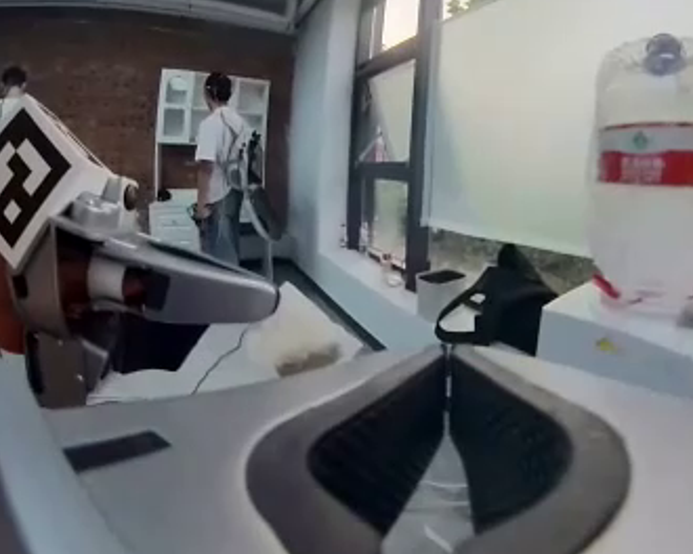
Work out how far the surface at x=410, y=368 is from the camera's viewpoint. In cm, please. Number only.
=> 10.1
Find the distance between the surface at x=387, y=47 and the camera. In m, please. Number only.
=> 2.043
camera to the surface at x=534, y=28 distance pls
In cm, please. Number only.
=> 93.0
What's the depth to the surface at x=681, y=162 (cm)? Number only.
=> 25.8
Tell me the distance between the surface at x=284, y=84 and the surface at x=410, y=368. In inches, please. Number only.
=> 141.5
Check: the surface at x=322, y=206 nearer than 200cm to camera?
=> No.
